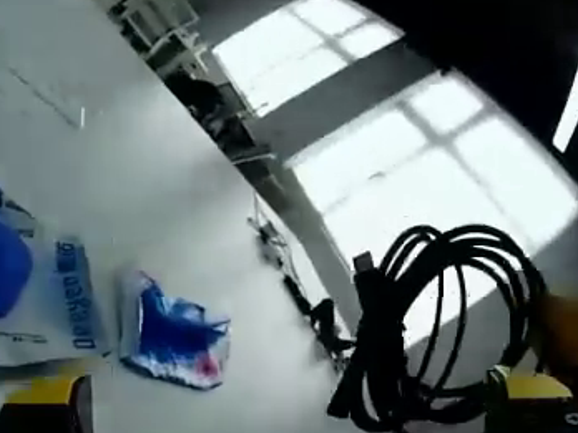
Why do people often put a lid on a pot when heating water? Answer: A lid keeps heat and steam in, so the water boils sooner.
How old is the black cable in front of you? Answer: I can't tell the cable's age from a photo.
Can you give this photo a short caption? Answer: A coiled black cable is held up beside a white table with crumpled packaging on it.
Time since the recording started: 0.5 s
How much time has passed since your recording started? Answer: 0.5 seconds have passed since the recording started.
Which is closer to where the photo was taken from, the point at [47, 375] or the white table at pixel [12, 35]? Answer: The point at [47, 375]
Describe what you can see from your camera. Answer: I see a white table at a tilt, with a crumpled blue and white packet and a larger printed bag lying on it. A coiled black cable is up close on the right, in front of bright window panes. Yellow and black parts show at the bottom edge of the view.
